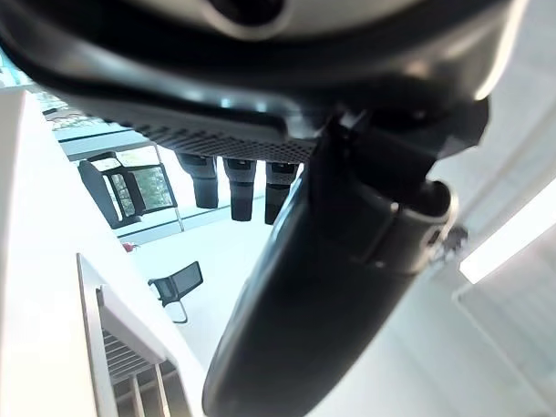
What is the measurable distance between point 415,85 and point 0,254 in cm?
21.1

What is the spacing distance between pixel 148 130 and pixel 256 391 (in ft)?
0.26

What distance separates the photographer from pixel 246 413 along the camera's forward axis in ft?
0.28

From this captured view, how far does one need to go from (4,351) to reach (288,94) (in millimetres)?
172

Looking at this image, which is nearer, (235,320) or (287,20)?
(287,20)

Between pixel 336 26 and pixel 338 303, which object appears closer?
pixel 336 26

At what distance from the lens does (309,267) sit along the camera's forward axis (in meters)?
0.06

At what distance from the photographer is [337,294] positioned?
0.06 meters

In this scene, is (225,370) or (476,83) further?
(225,370)

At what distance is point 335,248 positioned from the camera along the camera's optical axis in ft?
0.19

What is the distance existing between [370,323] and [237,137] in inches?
2.21

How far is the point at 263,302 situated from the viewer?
0.223ft

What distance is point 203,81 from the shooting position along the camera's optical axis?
4.8 cm

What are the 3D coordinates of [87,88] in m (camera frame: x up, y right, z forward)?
(0.022, -0.034, 0.052)

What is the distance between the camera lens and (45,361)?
0.15 meters

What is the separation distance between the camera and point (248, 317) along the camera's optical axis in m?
0.07

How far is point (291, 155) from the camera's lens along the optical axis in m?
0.09

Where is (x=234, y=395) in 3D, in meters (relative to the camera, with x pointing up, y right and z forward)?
(-0.058, -0.013, 0.083)

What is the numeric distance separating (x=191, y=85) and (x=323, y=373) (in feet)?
0.25

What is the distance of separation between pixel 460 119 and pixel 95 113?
7.2cm

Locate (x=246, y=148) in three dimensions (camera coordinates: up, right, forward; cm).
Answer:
(1.7, -0.9, 8.1)
